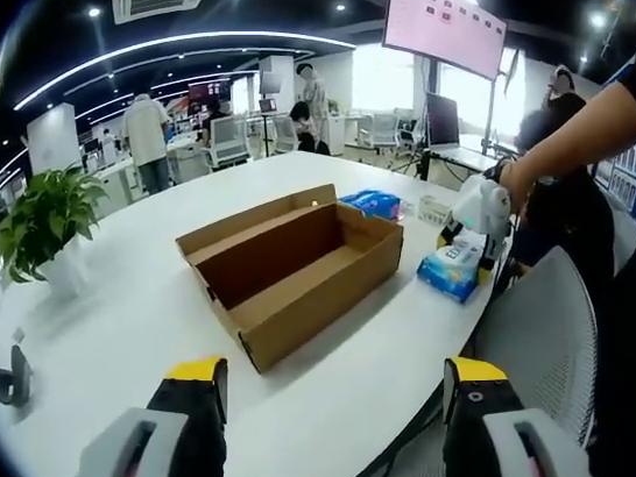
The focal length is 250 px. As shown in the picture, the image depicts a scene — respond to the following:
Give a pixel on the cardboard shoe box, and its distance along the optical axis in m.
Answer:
(294, 268), 0.436 m

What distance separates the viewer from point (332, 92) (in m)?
5.19

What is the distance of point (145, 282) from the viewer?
0.42 metres

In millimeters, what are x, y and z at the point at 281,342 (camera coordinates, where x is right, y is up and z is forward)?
(-44, -121, 267)

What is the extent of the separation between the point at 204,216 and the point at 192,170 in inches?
103.95

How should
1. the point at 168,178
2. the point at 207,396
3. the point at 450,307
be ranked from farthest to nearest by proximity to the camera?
the point at 168,178
the point at 450,307
the point at 207,396

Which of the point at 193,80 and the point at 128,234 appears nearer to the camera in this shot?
the point at 128,234

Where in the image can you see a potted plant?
(47,222)

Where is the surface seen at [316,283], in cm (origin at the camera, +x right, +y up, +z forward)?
(-0.3, -7.5, 40.9)

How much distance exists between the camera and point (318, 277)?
42.0 centimetres

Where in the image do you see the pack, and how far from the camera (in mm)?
(456, 271), 340 mm

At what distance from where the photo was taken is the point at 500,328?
0.878 ft

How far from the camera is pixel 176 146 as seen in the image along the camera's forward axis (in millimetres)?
2700

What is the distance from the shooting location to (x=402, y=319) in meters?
0.33

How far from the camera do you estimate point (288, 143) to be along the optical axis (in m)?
3.08

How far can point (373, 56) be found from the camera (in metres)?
4.16

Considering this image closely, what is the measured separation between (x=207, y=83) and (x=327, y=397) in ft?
12.20

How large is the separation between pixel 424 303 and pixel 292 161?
98.7 centimetres

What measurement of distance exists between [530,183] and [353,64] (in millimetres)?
5846
